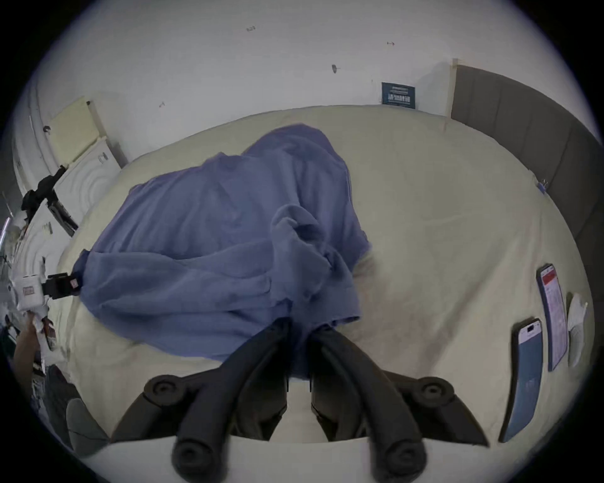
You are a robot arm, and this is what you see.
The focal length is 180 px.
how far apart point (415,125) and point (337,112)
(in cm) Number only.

27.7

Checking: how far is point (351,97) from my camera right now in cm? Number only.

64.4

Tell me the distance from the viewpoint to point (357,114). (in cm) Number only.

48.2

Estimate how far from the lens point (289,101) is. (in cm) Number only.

68.4

